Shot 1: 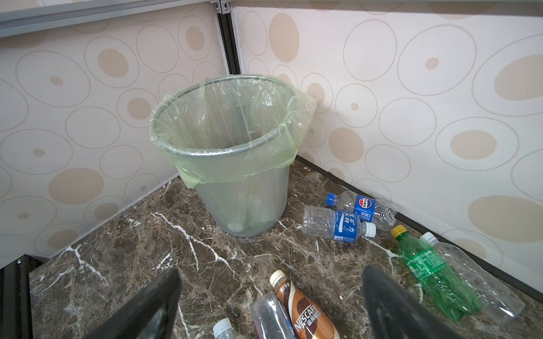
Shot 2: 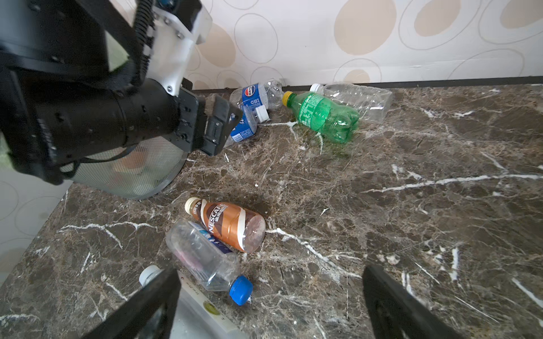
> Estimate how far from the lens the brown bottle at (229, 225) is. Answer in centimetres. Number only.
28.7
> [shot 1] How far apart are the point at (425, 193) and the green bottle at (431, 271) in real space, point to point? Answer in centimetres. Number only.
17.5
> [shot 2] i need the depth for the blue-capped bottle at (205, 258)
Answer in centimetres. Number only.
28.1
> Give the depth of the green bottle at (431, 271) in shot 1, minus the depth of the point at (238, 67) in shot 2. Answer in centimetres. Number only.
-16.3
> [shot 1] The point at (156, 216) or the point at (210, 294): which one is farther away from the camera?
point at (156, 216)
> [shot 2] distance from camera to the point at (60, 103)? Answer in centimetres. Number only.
12.7
